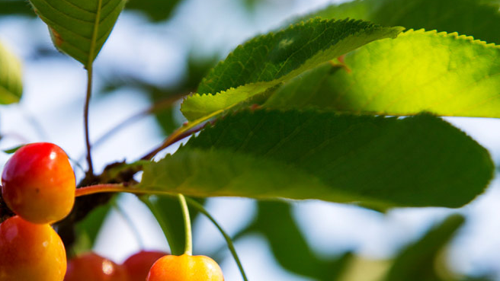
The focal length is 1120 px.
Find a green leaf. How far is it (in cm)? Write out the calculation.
Location: (326, 161)
Edge pixels: (146, 164), (491, 161)
Apparent size = √((491 − 146)² + (164 − 161)²) = 345 px
Actual size ≈ 8.0 cm
Distance from the camera = focal length × actual size / apparent size = 1120 × 8.0 / 345 = 26.0 cm
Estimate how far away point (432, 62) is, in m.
0.290
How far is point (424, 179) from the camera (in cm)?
27.0
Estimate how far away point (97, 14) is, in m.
0.296
